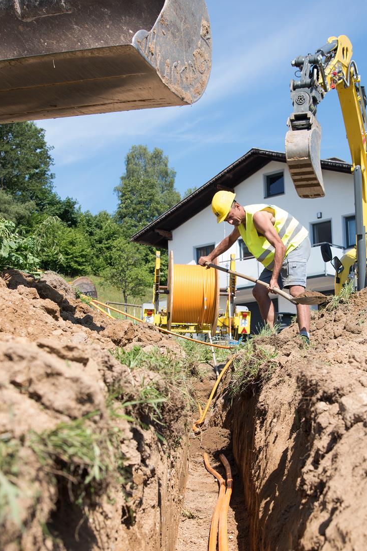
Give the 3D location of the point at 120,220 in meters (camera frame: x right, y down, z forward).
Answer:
(-5.95, -5.11, 63.68)

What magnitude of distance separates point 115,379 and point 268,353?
380 cm

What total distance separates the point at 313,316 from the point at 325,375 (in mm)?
5138

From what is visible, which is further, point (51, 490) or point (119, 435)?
point (119, 435)

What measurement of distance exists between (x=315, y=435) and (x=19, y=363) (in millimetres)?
2046

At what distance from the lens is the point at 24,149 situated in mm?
43541

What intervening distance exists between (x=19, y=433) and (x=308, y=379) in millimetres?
2617

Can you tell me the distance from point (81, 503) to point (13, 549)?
0.66 metres

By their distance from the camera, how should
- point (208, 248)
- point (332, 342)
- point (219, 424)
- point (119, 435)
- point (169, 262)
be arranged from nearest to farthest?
point (119, 435) → point (332, 342) → point (219, 424) → point (169, 262) → point (208, 248)

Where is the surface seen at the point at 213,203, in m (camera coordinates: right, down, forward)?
(0.39, -0.93, 8.68)

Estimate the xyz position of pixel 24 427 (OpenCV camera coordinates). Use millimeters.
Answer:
(-564, 542, 2333)

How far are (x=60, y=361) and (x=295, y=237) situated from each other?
6.09m

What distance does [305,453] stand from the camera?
4.19 meters

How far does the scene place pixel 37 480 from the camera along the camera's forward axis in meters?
2.26

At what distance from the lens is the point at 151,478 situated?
4181 millimetres

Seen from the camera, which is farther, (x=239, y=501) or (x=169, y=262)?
(x=169, y=262)

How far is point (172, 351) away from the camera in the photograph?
6554mm

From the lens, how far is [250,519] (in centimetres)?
566

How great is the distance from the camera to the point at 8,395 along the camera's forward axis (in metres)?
2.48

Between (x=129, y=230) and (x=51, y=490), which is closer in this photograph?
(x=51, y=490)

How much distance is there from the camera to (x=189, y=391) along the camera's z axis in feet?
20.3

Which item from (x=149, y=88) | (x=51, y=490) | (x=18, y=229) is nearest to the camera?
(x=51, y=490)

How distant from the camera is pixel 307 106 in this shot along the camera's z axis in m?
8.31
